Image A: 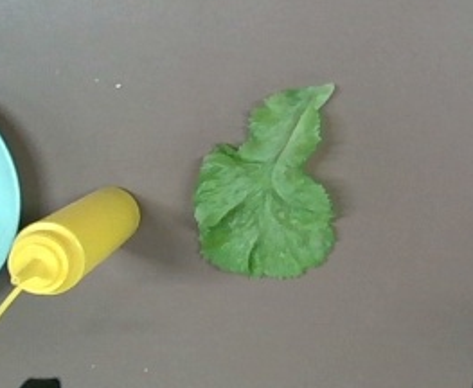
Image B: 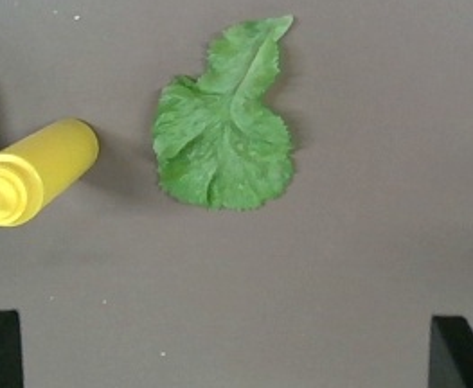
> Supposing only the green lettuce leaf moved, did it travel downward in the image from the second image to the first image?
yes
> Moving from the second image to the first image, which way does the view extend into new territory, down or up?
up
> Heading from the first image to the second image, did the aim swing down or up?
down
